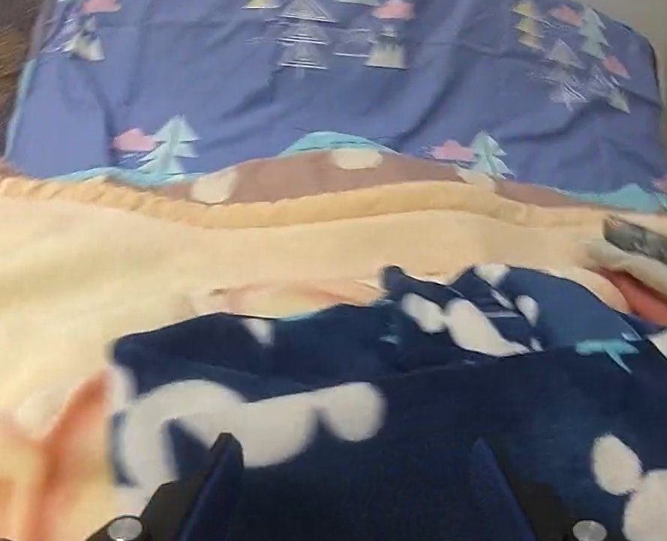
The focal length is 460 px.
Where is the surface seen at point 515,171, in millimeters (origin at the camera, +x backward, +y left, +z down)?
(-869, -364, -206)

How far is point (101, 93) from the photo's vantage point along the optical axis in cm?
69.7

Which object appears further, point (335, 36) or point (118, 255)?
point (335, 36)

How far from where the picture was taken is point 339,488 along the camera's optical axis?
5.90 inches

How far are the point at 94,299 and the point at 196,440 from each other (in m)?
0.222

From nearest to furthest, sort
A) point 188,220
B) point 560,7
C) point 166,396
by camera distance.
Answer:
point 166,396, point 188,220, point 560,7

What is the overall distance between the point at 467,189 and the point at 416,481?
432 mm

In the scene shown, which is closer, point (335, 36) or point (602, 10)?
point (335, 36)

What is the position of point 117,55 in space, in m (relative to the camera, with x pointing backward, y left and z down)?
(-0.713, 0.394, -0.402)

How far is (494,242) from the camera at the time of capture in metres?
0.486

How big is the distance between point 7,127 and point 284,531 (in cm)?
81.7

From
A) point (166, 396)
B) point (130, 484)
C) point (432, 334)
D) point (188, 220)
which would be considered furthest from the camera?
point (188, 220)

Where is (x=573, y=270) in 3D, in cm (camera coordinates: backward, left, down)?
(-44.5, -25.5, -0.5)

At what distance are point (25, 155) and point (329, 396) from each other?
69.9cm

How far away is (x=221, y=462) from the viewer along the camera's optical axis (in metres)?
0.097

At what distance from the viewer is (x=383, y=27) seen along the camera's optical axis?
2.657ft

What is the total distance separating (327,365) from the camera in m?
0.210

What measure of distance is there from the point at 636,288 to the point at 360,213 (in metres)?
0.319

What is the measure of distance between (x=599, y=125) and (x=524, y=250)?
2.180ft

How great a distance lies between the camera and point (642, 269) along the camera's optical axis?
1.346 ft

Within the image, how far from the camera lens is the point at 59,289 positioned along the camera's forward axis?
33.1 centimetres

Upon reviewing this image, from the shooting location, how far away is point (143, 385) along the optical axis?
0.178m

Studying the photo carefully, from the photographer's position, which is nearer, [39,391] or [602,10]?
[39,391]
